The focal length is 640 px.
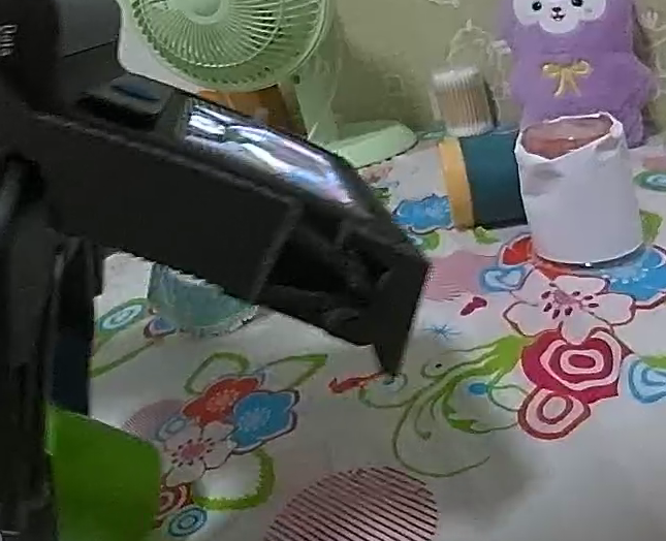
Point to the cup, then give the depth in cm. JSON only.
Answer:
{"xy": [101, 492], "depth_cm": 18.9}

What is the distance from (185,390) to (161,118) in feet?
0.679

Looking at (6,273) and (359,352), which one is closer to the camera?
(6,273)

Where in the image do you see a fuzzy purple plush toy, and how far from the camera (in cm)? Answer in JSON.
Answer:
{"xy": [570, 29], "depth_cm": 52.4}

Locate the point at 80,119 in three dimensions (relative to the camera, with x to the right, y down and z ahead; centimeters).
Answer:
(-4.7, -3.2, 11.5)

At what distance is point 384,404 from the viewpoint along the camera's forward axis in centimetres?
25.8

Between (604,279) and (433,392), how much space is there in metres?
0.127

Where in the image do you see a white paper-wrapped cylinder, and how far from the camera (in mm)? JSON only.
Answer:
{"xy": [578, 191], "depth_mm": 315}

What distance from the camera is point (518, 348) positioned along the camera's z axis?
27.0 centimetres

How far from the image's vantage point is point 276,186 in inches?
5.00

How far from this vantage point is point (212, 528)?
212mm

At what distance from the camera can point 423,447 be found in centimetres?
22.7

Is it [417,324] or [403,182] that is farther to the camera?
[403,182]

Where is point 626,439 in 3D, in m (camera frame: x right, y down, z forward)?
(0.106, 0.053, 0.204)

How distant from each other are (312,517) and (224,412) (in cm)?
9.2

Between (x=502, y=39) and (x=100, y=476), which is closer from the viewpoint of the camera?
(x=100, y=476)

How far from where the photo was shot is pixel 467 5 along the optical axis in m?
0.657

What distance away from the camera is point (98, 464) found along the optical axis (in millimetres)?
192

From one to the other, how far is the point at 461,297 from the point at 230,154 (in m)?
0.220

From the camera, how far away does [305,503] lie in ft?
0.699
